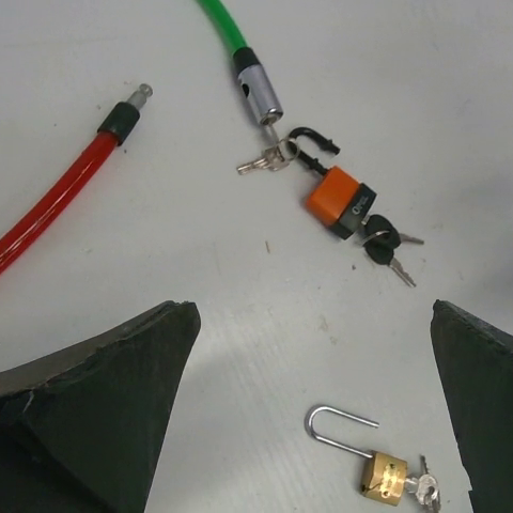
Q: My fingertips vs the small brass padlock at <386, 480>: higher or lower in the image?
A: higher
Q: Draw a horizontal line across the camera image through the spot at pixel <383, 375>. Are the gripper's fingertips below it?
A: no
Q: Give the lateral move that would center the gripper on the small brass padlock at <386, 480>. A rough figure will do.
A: right by 5 centimeters
